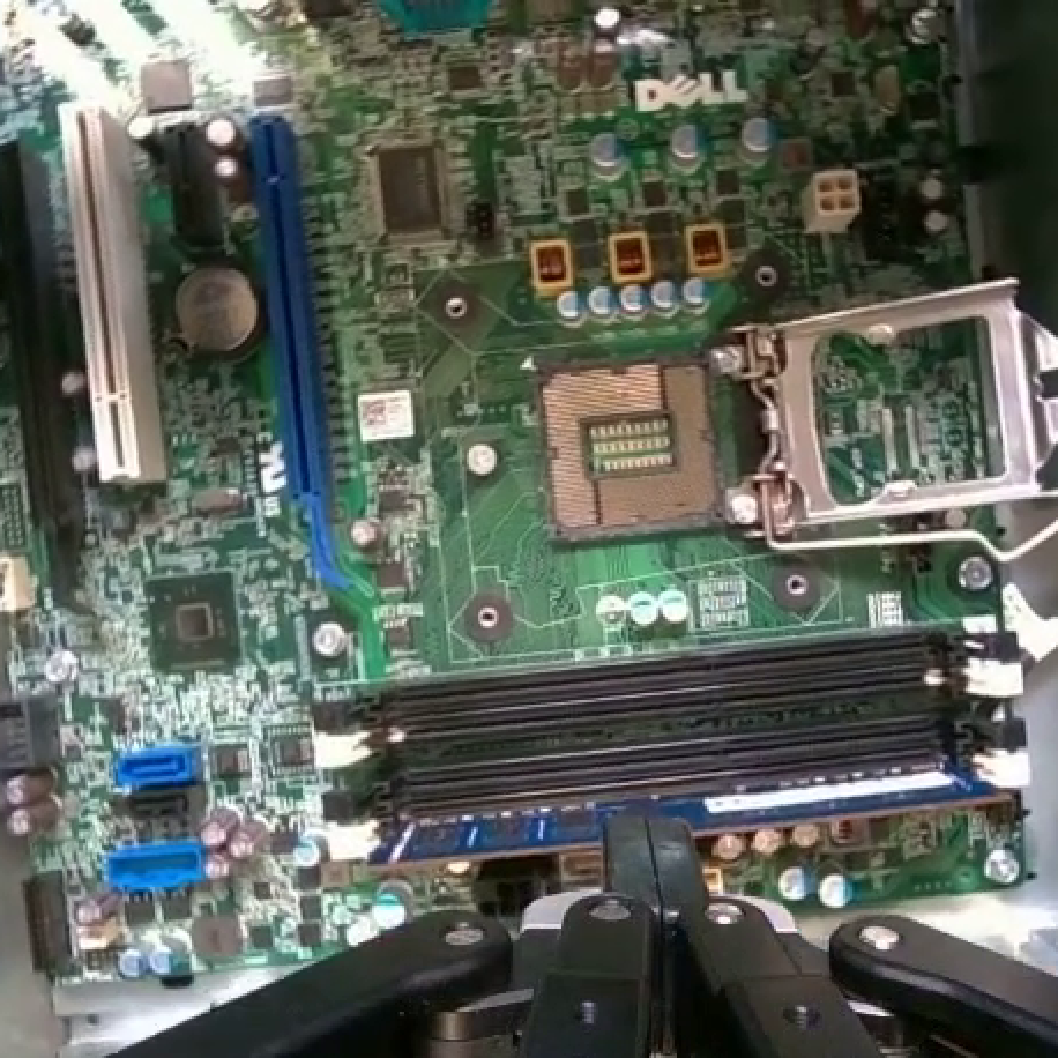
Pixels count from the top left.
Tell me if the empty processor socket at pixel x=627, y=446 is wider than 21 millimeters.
yes
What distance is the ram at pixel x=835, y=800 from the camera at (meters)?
approximately 0.194 meters
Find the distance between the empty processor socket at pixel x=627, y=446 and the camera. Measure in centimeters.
approximately 22.0 centimeters
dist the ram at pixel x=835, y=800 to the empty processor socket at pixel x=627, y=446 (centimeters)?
approximately 9.3 centimeters
